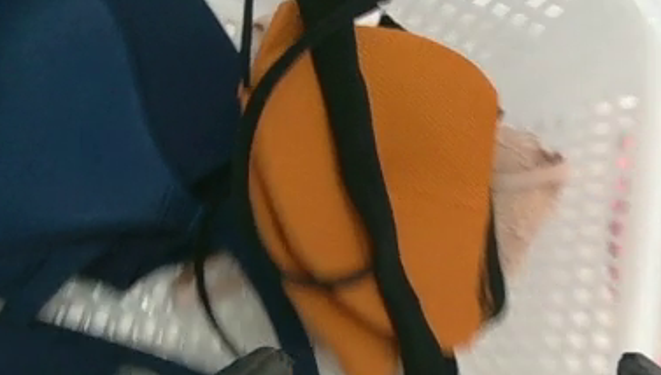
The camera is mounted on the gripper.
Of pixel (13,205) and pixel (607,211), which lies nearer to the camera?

pixel (13,205)

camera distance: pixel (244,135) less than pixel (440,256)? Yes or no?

Yes

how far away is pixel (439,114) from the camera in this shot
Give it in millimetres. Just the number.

311

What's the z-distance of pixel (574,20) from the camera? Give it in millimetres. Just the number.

356

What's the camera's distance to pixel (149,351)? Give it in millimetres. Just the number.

324

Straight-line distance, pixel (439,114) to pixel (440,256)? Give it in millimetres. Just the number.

58

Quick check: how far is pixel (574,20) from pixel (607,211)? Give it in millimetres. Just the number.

94

